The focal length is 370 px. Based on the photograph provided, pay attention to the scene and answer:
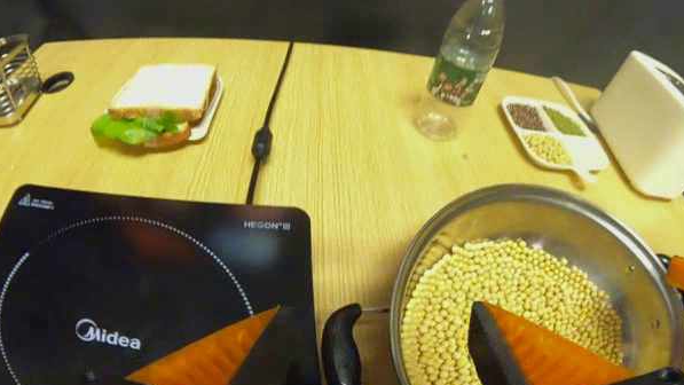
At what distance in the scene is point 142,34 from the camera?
1.768 ft

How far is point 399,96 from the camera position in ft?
1.507

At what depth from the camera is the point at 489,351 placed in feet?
0.368

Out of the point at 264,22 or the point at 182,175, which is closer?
the point at 182,175

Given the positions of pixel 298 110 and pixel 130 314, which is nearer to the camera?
pixel 130 314

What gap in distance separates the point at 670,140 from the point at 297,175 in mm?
447

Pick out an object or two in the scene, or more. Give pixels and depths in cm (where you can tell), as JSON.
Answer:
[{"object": "black induction cooktop", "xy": [103, 281], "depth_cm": 18.6}, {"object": "plate", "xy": [203, 124], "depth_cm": 35.6}, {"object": "wire holder", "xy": [2, 77]}, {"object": "steel pot", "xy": [561, 206], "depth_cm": 25.4}]

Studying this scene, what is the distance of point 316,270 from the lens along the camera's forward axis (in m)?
0.272

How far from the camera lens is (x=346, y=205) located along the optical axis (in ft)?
1.054

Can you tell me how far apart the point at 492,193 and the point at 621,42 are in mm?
633

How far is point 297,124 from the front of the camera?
1.284 feet

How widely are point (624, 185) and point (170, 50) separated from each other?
0.697m

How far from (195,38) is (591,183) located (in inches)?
26.19

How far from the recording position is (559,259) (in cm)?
27.8

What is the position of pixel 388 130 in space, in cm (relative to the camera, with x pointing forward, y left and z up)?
(40.5, -5.3, 8.0)

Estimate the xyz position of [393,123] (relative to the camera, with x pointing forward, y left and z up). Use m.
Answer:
(0.415, -0.060, 0.091)

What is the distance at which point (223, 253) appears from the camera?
0.712 ft

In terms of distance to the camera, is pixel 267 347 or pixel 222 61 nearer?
pixel 267 347
